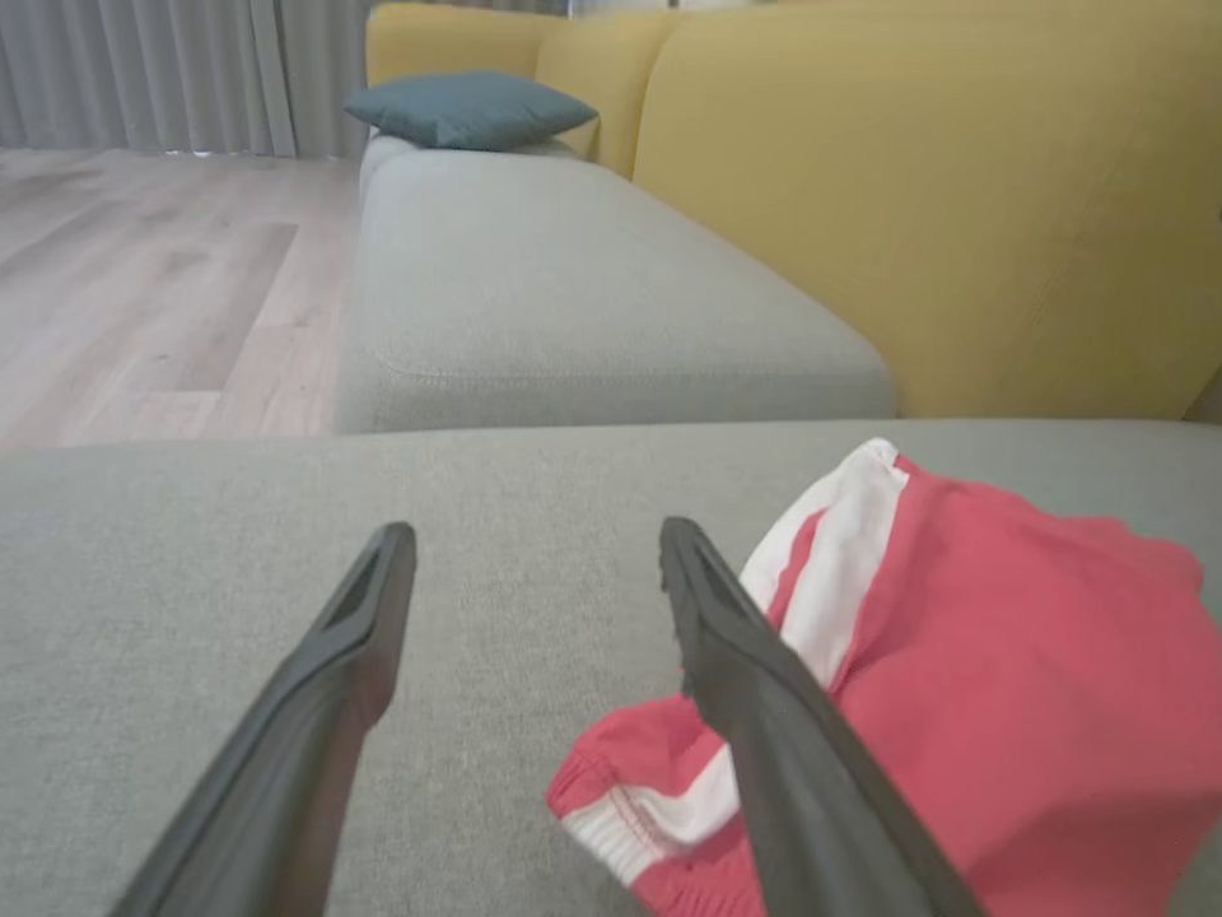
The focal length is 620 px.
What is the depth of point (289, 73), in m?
2.962
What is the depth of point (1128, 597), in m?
0.224
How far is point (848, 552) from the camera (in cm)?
22.8
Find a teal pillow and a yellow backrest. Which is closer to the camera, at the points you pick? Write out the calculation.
Teal pillow: pixel (479, 110), depth ≈ 142.6 cm
Yellow backrest: pixel (971, 157), depth ≈ 58.3 cm
Depths: 58.3 < 142.6
Closer to the camera: yellow backrest
